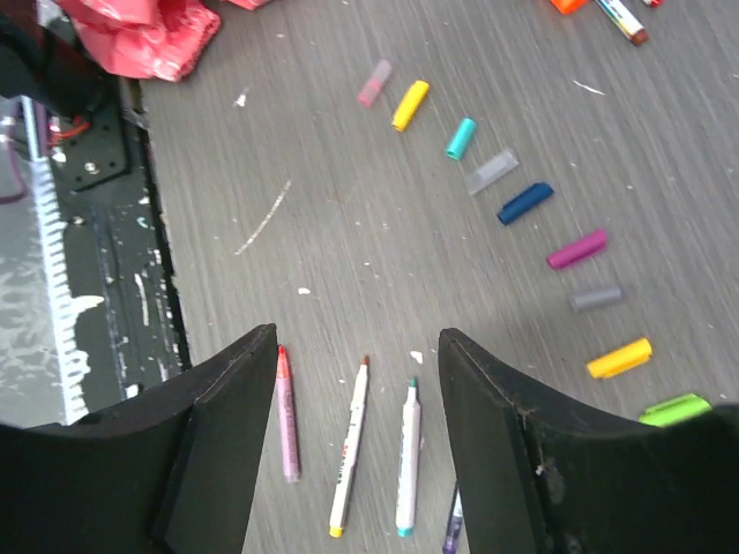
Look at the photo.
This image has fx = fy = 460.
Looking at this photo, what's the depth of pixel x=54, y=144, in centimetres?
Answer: Approx. 44.8 centimetres
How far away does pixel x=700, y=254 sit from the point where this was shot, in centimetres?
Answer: Approx. 30.8 centimetres
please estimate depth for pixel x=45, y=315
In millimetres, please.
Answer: Approx. 434 millimetres
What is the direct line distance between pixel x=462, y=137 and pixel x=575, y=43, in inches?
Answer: Approx. 4.5 inches
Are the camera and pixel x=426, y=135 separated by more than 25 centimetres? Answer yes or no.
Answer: Yes
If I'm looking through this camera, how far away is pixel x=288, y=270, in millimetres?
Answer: Approx. 381 millimetres
